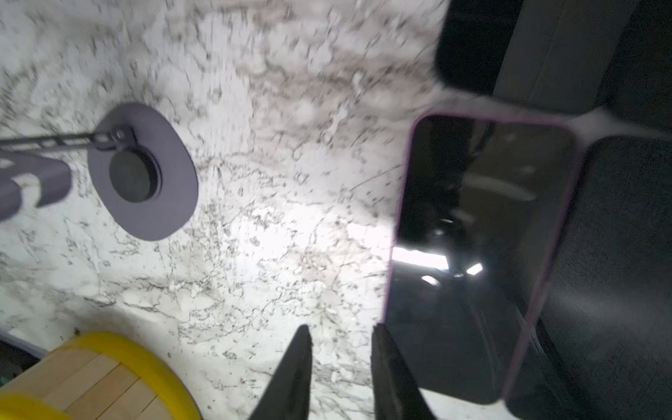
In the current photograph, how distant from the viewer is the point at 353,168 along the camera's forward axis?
14.3 cm

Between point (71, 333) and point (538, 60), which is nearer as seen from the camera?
point (538, 60)

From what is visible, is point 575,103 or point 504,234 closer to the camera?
point 575,103

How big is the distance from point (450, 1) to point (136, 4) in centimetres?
17.0

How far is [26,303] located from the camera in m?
0.246

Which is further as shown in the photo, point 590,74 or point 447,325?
point 447,325

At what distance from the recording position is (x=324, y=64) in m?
0.131

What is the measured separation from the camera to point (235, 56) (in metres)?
0.141

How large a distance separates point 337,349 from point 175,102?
0.576ft

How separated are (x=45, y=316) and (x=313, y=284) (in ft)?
0.841

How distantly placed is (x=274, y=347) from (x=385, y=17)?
0.651ft

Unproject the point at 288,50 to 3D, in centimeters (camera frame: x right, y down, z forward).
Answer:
(-2.5, -7.8, 13.4)

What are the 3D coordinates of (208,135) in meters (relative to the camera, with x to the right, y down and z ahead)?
(-0.076, -0.042, 0.158)

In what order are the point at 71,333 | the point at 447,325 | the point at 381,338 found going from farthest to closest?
the point at 71,333 → the point at 447,325 → the point at 381,338

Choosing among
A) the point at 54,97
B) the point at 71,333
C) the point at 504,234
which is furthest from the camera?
the point at 71,333

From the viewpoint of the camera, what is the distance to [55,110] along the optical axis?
0.180 m

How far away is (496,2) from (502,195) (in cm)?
7.8

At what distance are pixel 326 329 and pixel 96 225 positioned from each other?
0.182m

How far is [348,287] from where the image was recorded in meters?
0.165

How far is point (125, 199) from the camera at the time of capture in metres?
0.176

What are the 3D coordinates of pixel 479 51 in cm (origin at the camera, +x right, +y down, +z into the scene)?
(6.2, -6.4, 10.9)

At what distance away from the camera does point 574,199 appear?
0.394 feet

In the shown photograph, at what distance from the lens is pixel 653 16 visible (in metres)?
0.093
